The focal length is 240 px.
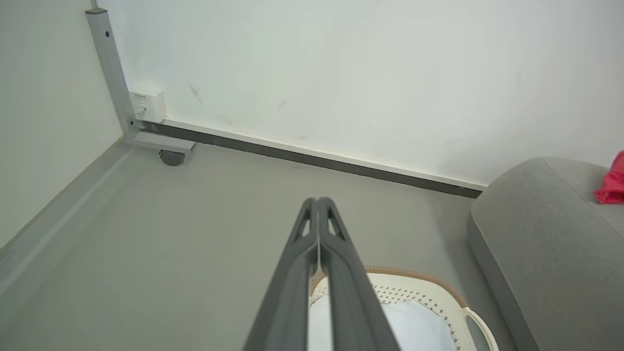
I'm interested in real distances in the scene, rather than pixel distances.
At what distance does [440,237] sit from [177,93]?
0.92 meters

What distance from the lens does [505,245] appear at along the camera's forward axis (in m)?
0.54

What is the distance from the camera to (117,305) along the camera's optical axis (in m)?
0.43

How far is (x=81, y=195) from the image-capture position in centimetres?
56.3

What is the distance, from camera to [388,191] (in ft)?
2.76

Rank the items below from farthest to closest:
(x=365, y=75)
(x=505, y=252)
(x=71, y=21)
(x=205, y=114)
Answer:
(x=205, y=114) → (x=365, y=75) → (x=505, y=252) → (x=71, y=21)

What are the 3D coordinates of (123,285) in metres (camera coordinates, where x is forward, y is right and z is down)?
(0.459, -0.375, 0.199)

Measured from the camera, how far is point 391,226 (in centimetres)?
72.6

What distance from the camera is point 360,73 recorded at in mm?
652

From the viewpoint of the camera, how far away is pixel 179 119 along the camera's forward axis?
772 millimetres

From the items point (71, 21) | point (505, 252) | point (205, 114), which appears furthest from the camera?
point (205, 114)

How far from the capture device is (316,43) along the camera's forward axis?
61.1 centimetres

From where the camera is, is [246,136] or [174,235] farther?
[246,136]

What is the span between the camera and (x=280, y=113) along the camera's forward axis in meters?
0.74

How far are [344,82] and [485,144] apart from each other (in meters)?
0.51

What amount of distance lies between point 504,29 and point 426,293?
65.1 centimetres

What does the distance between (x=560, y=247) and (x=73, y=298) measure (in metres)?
0.92

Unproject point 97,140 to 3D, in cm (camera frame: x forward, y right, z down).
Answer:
(55.7, -51.9, -11.2)

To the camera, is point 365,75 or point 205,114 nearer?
point 365,75

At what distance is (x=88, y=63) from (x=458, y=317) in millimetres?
900

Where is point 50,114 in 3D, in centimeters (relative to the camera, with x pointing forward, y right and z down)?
(42.4, -49.6, -13.7)

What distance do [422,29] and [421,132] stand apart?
11.44 inches

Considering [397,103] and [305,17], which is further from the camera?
[397,103]
